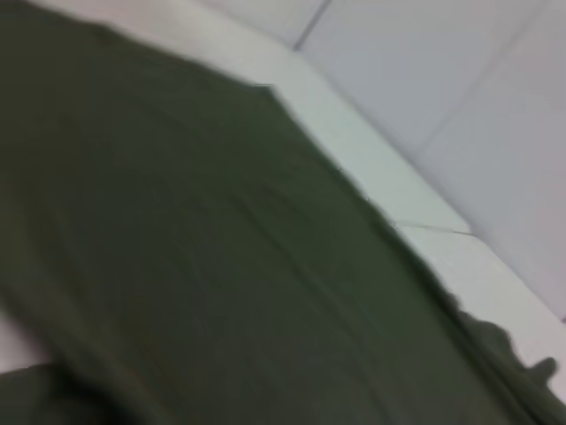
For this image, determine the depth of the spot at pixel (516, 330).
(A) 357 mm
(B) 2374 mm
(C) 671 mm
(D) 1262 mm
C
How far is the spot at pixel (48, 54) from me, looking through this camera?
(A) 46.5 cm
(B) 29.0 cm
A
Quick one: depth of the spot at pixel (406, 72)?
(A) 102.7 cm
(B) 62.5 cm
A
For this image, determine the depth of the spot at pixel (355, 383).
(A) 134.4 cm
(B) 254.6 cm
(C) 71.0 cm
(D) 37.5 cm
D
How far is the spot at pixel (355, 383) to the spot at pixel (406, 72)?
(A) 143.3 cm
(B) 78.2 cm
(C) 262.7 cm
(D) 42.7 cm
B
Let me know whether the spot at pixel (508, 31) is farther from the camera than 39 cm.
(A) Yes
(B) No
A
